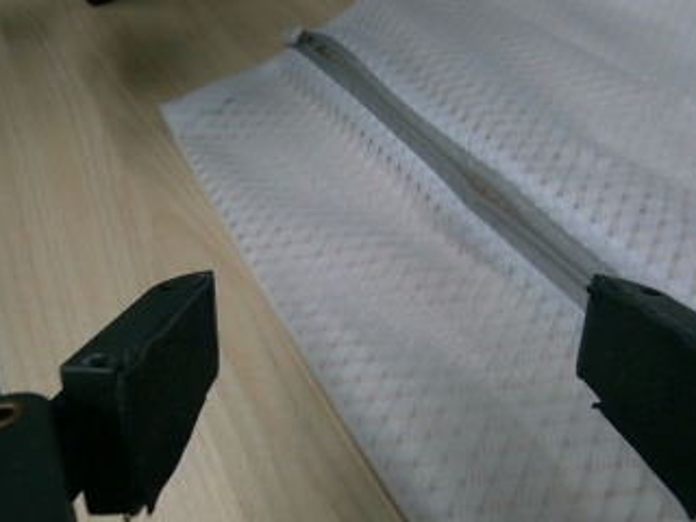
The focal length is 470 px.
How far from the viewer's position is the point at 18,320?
6.55 inches

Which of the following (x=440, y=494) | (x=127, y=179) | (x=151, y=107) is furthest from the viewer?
(x=151, y=107)

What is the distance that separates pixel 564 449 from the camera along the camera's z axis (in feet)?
0.396

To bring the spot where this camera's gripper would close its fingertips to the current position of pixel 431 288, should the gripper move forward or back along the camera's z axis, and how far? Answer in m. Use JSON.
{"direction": "forward", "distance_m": 0.042}

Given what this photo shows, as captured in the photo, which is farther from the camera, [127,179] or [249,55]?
[249,55]

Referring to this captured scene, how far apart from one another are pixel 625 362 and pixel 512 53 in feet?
0.625

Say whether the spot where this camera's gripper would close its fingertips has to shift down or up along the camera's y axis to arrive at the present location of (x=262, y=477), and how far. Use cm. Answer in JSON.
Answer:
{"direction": "down", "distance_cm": 5.1}

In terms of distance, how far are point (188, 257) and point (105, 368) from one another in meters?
0.119

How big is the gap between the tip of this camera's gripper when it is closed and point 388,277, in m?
0.046

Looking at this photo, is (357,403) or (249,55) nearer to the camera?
(357,403)

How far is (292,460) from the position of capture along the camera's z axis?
0.128m

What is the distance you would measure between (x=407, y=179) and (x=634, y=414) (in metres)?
0.122

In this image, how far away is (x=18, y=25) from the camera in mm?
306

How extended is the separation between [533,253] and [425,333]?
4.4cm

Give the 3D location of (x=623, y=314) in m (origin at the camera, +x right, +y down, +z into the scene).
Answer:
(0.048, 0.009, 0.081)

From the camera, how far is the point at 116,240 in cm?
18.3

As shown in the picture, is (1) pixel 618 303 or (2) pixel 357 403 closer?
(1) pixel 618 303

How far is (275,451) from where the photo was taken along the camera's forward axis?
0.129 metres

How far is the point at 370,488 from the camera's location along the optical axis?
121 mm

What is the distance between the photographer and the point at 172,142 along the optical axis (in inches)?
8.47

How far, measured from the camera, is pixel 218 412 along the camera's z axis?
0.452 feet

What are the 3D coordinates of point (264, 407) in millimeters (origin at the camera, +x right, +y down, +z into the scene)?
(-24, 43, 137)

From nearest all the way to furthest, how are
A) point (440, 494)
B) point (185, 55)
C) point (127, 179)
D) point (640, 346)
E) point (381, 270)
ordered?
point (640, 346)
point (440, 494)
point (381, 270)
point (127, 179)
point (185, 55)

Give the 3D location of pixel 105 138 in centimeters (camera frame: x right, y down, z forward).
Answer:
(-11.4, -5.8, 22.3)

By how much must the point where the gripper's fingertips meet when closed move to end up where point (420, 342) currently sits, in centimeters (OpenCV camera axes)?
(1.2, 1.8, 3.1)

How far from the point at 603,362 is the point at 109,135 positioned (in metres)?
0.225

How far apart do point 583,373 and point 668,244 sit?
0.074 metres
